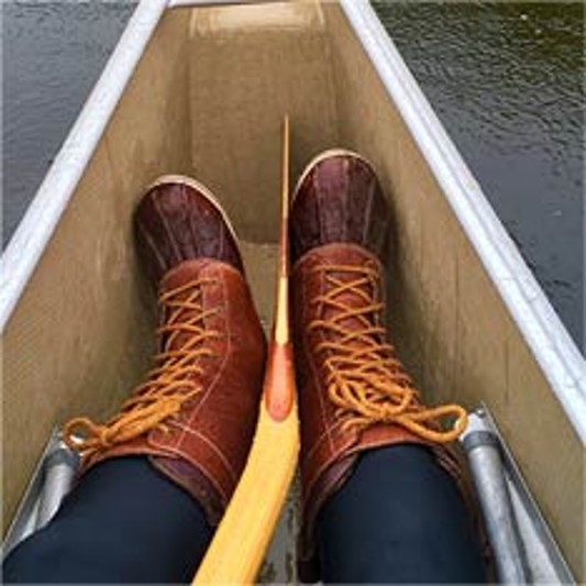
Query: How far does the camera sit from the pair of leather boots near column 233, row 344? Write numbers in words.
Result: one hundred forty-one centimetres
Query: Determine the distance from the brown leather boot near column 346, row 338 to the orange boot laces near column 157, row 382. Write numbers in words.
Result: seventeen centimetres
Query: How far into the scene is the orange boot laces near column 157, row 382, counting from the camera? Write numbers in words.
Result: one hundred thirty-five centimetres
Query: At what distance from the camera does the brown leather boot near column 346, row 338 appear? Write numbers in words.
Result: one hundred thirty-nine centimetres
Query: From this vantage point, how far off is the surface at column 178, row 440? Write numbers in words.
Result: one hundred twenty-eight centimetres
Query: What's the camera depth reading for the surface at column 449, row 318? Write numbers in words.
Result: one hundred forty-one centimetres
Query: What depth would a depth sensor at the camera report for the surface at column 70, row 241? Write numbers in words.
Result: one hundred thirty-eight centimetres
